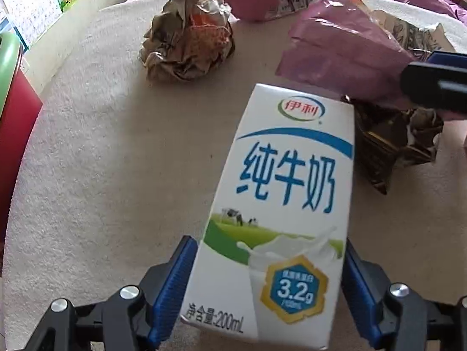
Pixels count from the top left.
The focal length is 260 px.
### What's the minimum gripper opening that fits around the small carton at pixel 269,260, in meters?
0.050

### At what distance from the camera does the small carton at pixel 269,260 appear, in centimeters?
8.5

